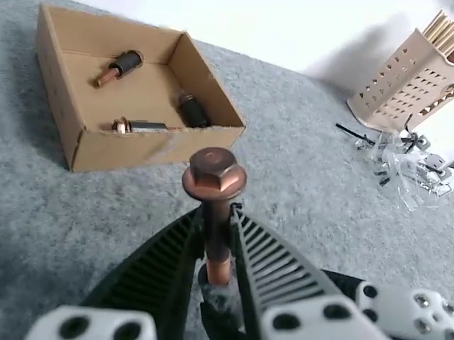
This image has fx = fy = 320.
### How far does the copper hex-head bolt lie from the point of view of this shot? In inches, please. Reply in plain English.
In this image, the depth of the copper hex-head bolt is roughly 3.9in.

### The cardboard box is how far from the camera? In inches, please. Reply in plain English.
In this image, the depth of the cardboard box is roughly 10.3in.

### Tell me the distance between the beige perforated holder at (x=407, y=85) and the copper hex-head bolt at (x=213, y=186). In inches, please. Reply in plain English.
The segment joining the beige perforated holder and the copper hex-head bolt has a length of 21.3in.

